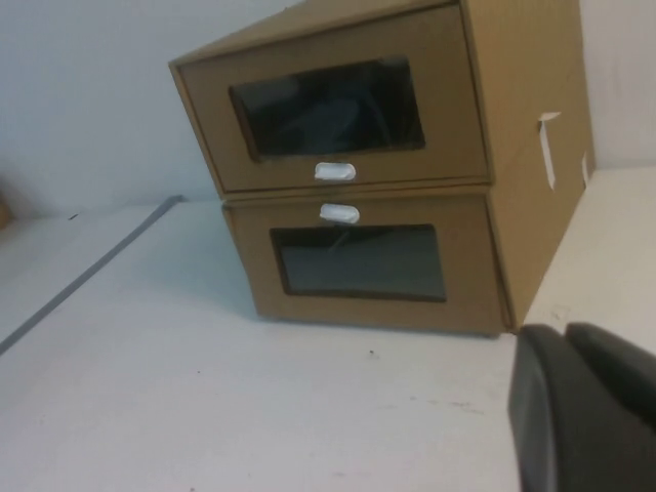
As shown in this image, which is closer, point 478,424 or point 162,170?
point 478,424

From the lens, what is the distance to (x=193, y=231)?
1.036 m

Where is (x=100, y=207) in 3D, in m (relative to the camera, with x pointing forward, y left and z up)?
(1.289, 0.451, 0.108)

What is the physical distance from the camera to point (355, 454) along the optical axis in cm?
46.9

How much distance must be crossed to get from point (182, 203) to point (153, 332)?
487 millimetres

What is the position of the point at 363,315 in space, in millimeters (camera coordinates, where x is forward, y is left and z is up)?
(610, -44, -55)

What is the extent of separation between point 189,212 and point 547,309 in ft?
2.407

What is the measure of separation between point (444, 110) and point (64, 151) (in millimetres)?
990

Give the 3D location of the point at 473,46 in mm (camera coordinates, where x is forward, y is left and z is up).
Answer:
(439, -109, 150)

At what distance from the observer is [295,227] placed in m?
0.602

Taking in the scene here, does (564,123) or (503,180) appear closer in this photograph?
(503,180)

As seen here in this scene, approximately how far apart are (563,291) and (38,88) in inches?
40.67

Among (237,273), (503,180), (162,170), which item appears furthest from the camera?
(162,170)

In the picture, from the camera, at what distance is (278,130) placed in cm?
55.8

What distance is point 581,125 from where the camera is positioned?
0.736 m

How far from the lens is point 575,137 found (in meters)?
0.712

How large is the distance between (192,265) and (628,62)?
2.042ft

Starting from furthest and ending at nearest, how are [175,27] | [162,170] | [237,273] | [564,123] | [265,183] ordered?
[162,170], [175,27], [237,273], [564,123], [265,183]

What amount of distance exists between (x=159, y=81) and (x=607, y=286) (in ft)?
2.573

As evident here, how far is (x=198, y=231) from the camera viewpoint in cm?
102.9

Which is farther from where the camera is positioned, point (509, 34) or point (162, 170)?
point (162, 170)

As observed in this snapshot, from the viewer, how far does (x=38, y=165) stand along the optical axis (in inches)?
51.45

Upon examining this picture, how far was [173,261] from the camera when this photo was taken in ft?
3.079
